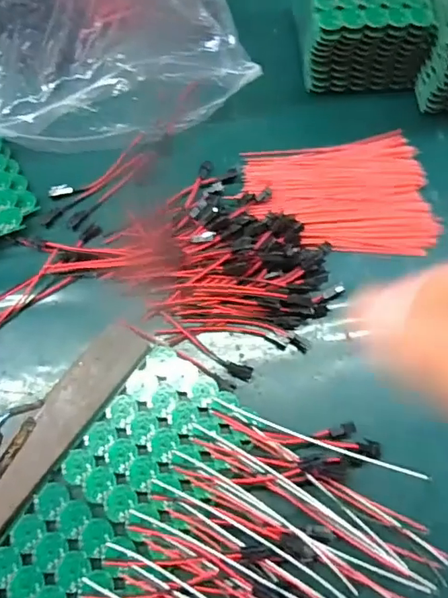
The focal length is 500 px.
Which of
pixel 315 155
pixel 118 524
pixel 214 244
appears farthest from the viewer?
pixel 315 155

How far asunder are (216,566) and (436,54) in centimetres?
41.5

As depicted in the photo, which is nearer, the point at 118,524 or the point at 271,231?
the point at 118,524

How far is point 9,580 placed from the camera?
0.324 m

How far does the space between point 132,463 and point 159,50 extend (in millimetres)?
305

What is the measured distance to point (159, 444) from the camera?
0.352 m

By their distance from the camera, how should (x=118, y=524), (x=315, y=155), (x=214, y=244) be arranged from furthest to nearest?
(x=315, y=155) > (x=214, y=244) > (x=118, y=524)

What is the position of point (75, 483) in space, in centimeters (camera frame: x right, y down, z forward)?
(-9.8, 12.0, 34.2)

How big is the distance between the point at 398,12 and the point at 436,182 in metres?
0.144

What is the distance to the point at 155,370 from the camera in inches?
14.47

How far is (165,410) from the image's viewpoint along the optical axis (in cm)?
36.0

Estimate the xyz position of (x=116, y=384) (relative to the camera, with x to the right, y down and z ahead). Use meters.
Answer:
(-0.076, 0.059, 0.361)

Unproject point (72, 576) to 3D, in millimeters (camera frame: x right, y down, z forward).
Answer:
(-94, 169, 326)

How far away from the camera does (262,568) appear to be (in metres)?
0.328

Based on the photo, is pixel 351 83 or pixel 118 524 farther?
pixel 351 83

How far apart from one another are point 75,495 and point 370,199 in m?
0.313

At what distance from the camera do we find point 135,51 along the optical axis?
0.382 m

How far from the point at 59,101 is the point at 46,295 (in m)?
0.159

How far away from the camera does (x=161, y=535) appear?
0.331 metres

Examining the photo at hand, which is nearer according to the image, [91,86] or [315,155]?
[91,86]

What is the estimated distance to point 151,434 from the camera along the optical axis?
35.4 centimetres

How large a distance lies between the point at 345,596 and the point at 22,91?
0.434 metres

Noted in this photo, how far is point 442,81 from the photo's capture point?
417mm
